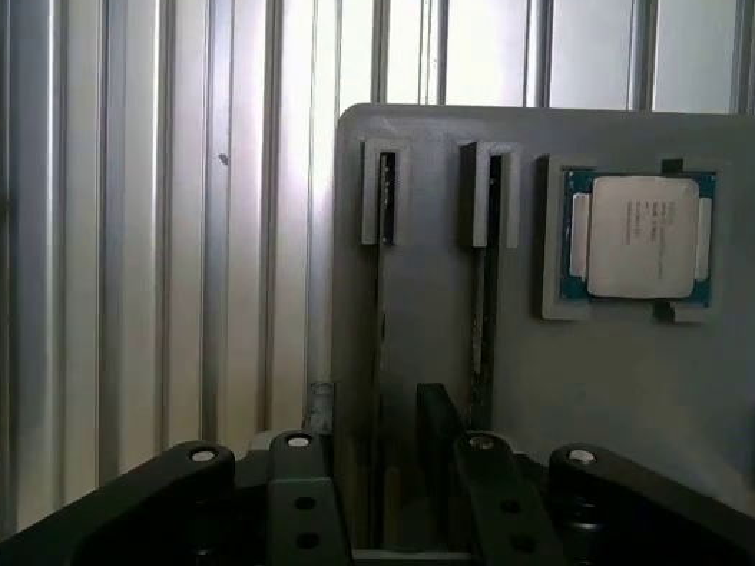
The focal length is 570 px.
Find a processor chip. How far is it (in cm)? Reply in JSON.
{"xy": [643, 215], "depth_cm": 19.2}
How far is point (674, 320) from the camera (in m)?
0.198
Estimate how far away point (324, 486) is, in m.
0.090
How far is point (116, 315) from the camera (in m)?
0.218
